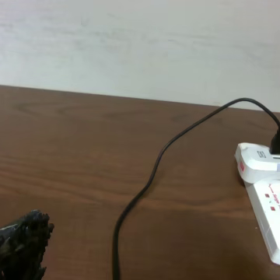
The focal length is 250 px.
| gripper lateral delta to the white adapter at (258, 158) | 12.1 centimetres to the right |
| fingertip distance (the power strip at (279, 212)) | 24.9 centimetres |
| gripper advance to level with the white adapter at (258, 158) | 22.1 centimetres |
